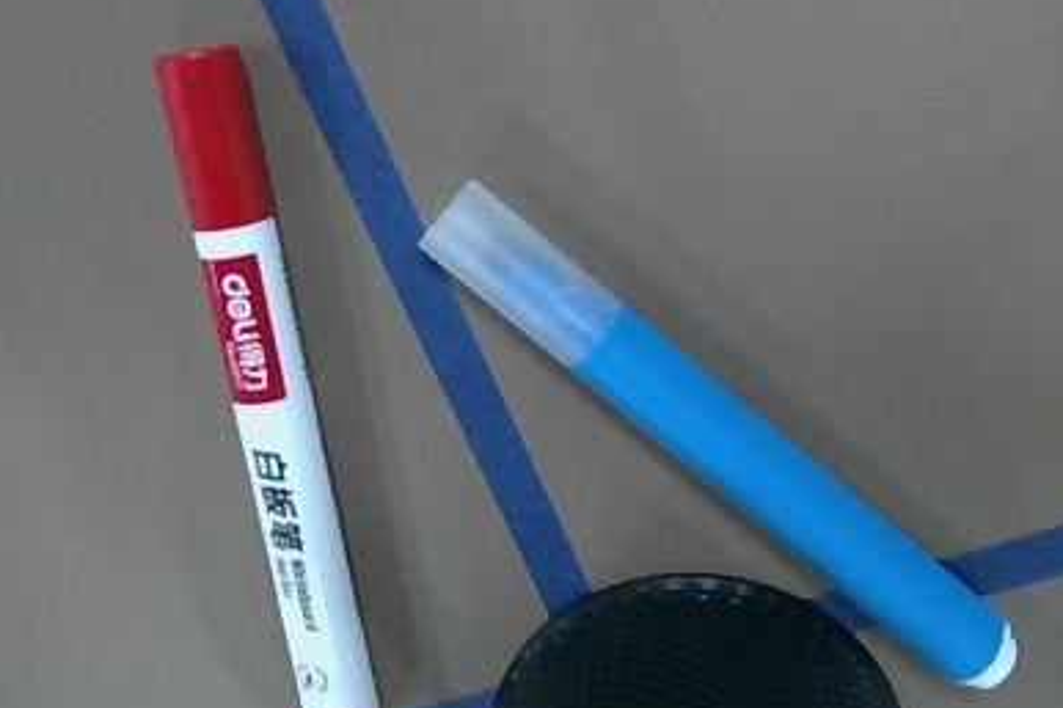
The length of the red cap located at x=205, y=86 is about 1.2 in.
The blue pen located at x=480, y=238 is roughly 0.6 in across.
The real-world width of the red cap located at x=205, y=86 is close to 0.6 in.
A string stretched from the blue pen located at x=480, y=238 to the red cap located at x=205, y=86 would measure 2.1 in.
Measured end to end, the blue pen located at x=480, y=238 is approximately 5.2 in.
